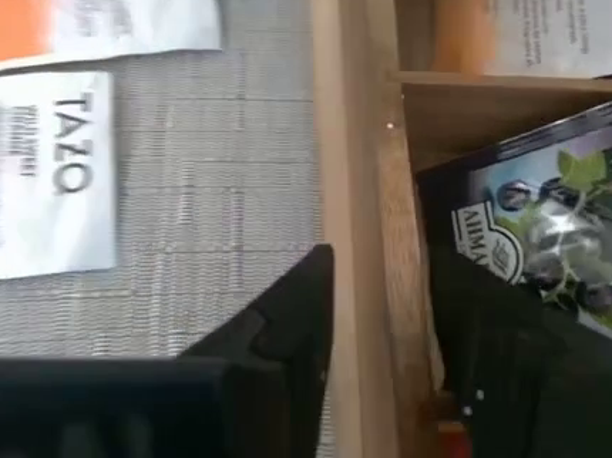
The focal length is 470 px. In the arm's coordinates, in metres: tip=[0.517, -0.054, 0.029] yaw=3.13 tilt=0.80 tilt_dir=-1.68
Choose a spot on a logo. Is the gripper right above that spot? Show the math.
Logo: at (486, 242)
Spot straight below the gripper: (378, 281)
Offset right in the image ≈ 0.030 m
Offset up in the image ≈ 0.012 m
Image right, in the arm's axes = (cos(yaw), sin(yaw)) = (cos(3.13), sin(3.13)) = (-1.000, 0.012)
Image up, in the arm's axes = (-sin(yaw), cos(yaw)) = (-0.012, -1.000)
Move = offset right × image right + offset up × image up = 0.030 × (-1.000, 0.012) + 0.012 × (-0.012, -1.000) = (-0.030, -0.012) m
Target = tip + move = (0.517, -0.054) + (-0.030, -0.012) = (0.487, -0.066) m
Length of the move = √((-0.030)² + (-0.012)²) = 0.032 m
Lined up (within 0.02 m)? 0.032 ≥ 0.02, so no
